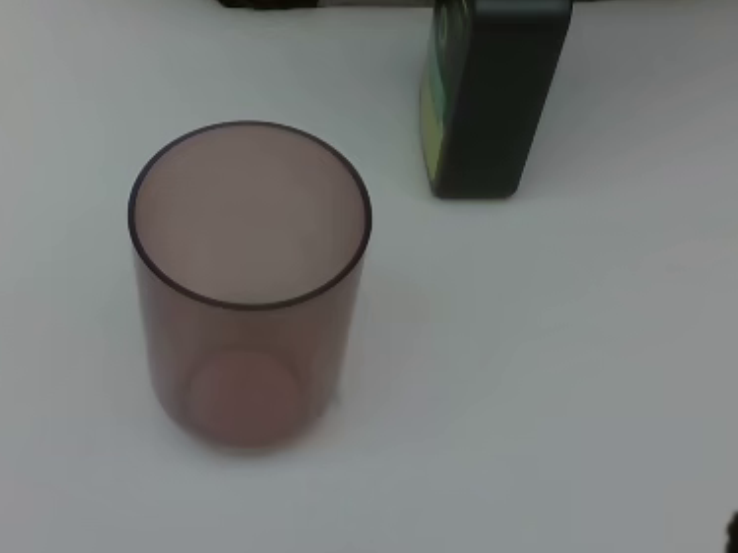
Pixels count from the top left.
Operator: From this vantage point, how far off is the spot at pixel (315, 16), in inches? Leave out the unit.
Robot: 21.4
Operator: Need to know the nearer one: the spot at pixel (506, 0) or the spot at pixel (142, 79).
Robot: spot at pixel (506, 0)
Operator: For this image, determine the depth of the spot at pixel (262, 402). (in inches) Leave out the unit.
Robot: 14.7
Operator: Where along the depth axis is the spot at pixel (512, 221), counting from the camera, in inches? Leave out the unit.
Robot: 18.9
Operator: So is the spot at pixel (187, 178) further from the camera than 20 inches, would you say? Return a boolean.
Robot: False
Operator: Depth estimate for the spot at pixel (278, 134), please. (in inches) Leave out the unit.
Robot: 14.3
